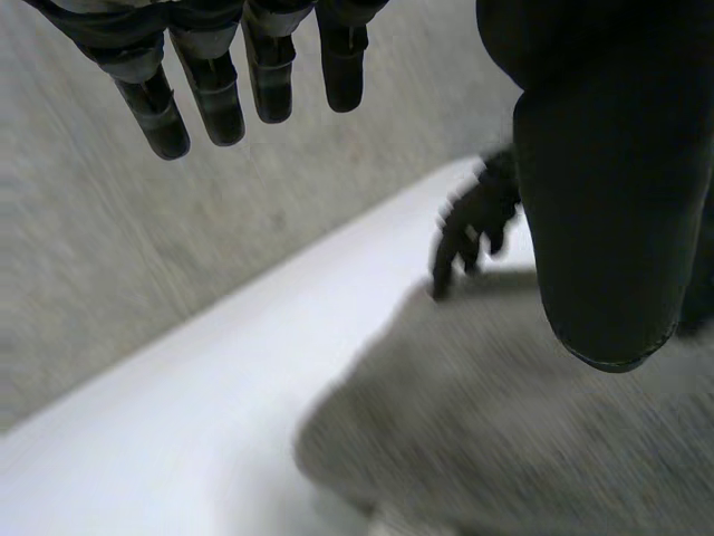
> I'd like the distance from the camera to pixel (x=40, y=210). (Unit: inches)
I'd estimate 22.8 in.
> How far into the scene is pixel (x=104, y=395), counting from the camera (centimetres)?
It's 55.1 cm away.
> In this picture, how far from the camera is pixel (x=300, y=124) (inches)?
Looks like 30.8 in.
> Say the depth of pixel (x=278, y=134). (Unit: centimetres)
Depth: 76.1 cm.
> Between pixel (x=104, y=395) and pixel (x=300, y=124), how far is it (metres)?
Close to 0.529 m.
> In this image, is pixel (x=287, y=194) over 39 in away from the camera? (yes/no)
No.
